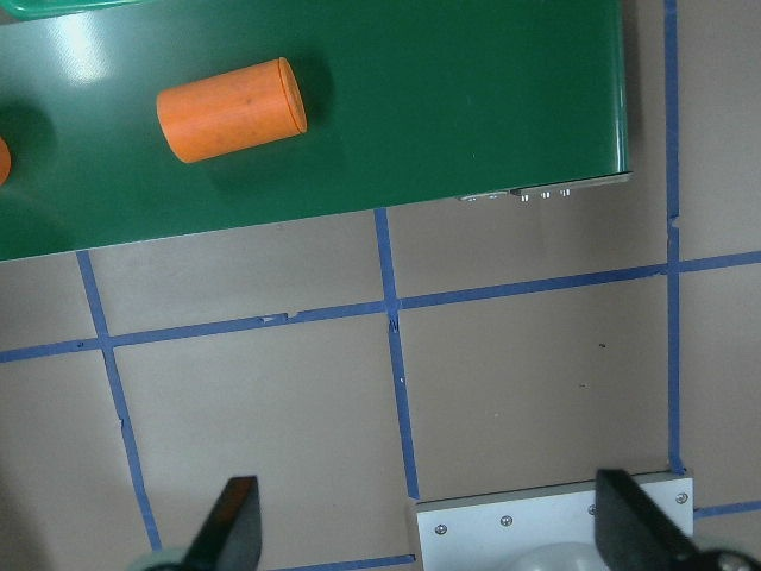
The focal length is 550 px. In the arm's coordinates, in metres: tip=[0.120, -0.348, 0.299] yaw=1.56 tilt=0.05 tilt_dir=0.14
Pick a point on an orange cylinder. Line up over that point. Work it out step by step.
Orange cylinder: at (244, 107)
Spot straight below the gripper: (394, 294)
Offset right in the image ≈ -0.092 m
Offset up in the image ≈ 0.137 m
Image right, in the arm's axes = (cos(yaw), sin(yaw)) = (cos(1.56), sin(1.56)) = (0.011, 1.000)
Image up, in the arm's axes = (-sin(yaw), cos(yaw)) = (-1.000, 0.011)
Move = offset right × image right + offset up × image up = -0.092 × (0.011, 1.000) + 0.137 × (-1.000, 0.011) = (-0.138, -0.090) m
New position = tip + move = (0.120, -0.348) + (-0.138, -0.090) = (-0.018, -0.438) m
Distance to move = √((-0.138)² + (-0.090)²) = 0.165 m
Already lined up (within 0.02 m)? 0.165 ≥ 0.02, so no
